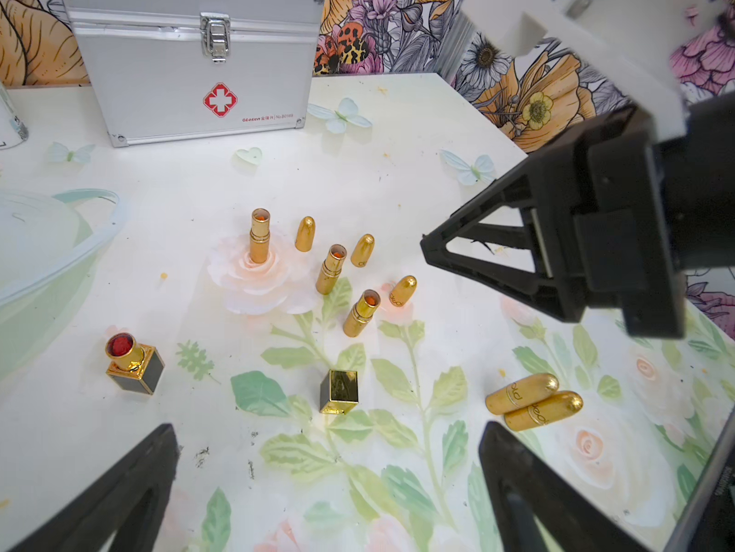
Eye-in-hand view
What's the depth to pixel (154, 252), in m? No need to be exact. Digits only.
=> 0.29
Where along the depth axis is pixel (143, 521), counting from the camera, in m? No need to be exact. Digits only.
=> 0.08
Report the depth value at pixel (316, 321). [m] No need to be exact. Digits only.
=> 0.31
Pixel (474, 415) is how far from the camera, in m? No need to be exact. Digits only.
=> 0.31
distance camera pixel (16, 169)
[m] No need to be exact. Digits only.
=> 0.28
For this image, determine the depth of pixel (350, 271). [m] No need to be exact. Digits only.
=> 0.35
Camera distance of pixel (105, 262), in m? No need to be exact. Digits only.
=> 0.26
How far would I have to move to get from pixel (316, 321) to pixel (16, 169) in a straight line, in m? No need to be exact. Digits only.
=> 0.35
